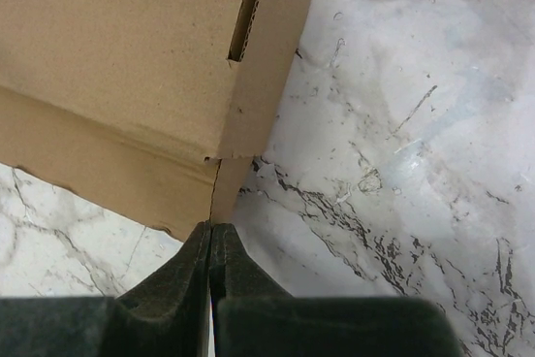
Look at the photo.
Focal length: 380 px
the cardboard at x=120, y=78 horizontal side vs hand: Left
gripper advance to level with the cardboard at x=120, y=78: 29 millimeters
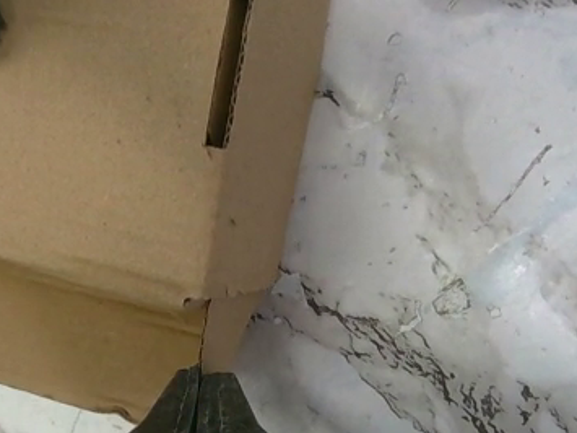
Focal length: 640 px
the cardboard at x=51, y=217 horizontal side vs hand: Left
gripper advance to level with the cardboard at x=51, y=217: 21 millimeters
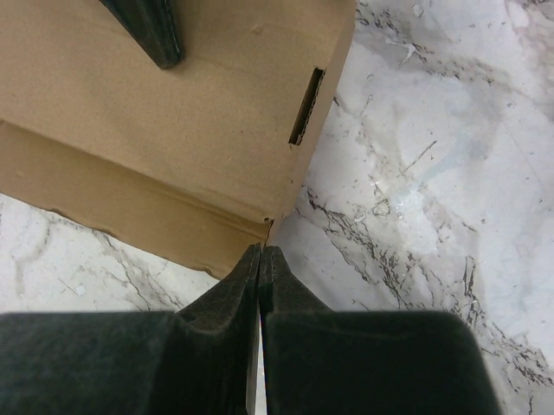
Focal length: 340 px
the cardboard at x=182, y=160 horizontal side vs hand: Left
gripper advance to level with the cardboard at x=182, y=160: 21 millimeters
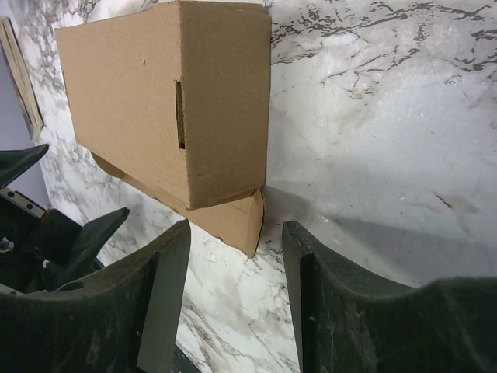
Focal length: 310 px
the box at x=168, y=81 horizontal side vs hand: Left
gripper advance to level with the box at x=168, y=81: 38 millimeters
